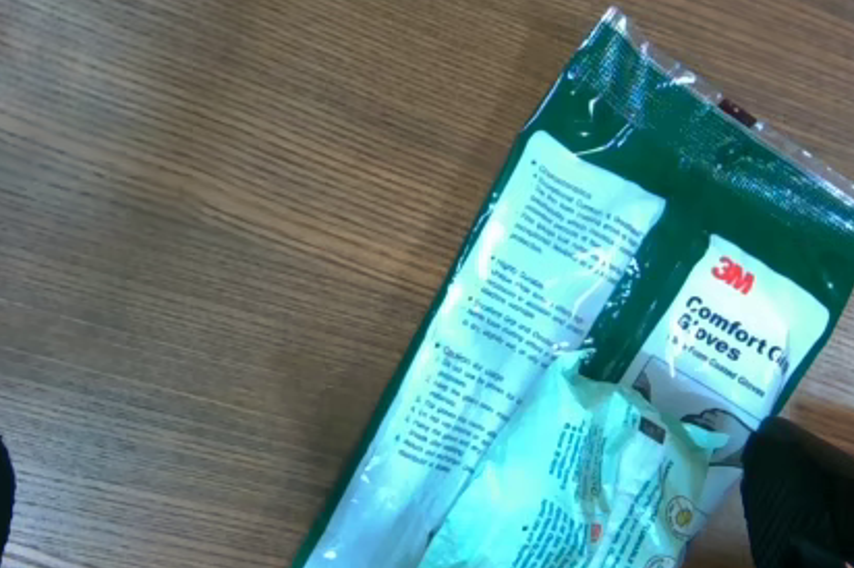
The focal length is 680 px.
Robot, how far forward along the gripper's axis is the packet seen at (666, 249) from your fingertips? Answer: 13.1 cm
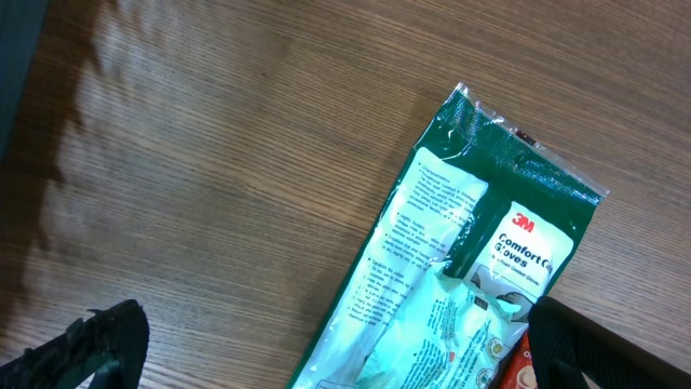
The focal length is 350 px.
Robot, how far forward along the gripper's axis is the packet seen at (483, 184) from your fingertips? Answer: 13.8 cm
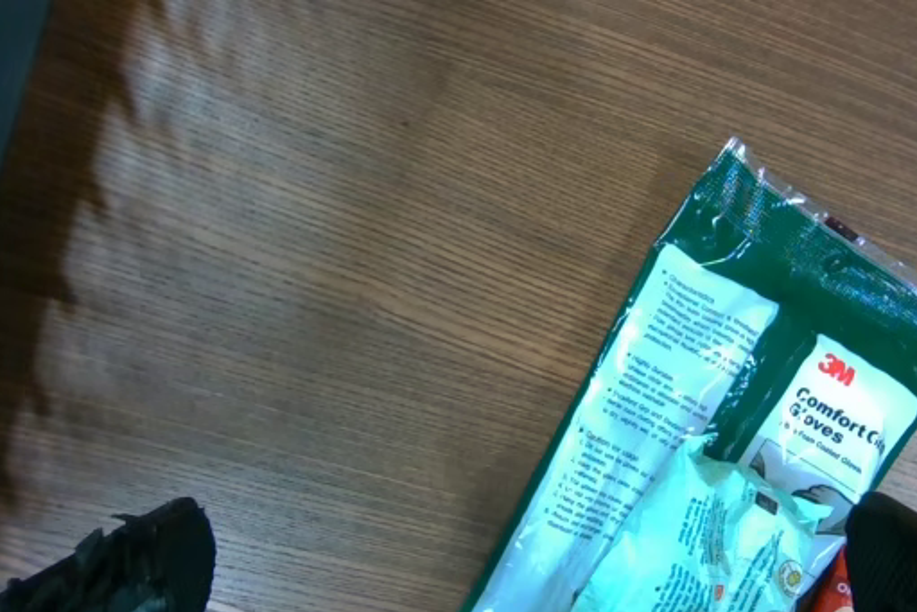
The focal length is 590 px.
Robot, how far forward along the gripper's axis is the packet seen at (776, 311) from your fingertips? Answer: 13.7 cm
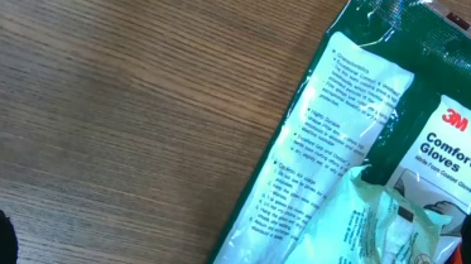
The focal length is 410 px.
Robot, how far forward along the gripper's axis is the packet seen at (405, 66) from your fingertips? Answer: 14.0 cm
